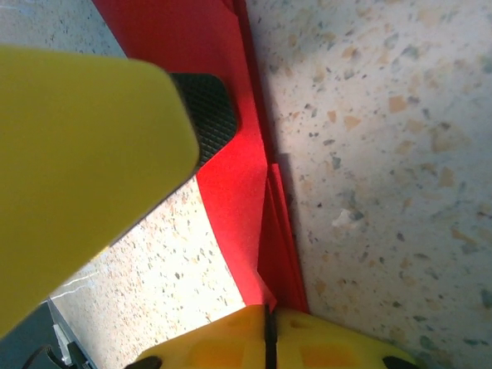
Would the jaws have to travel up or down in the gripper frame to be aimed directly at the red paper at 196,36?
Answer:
Up.
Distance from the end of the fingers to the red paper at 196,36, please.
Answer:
Around 8.1 cm.
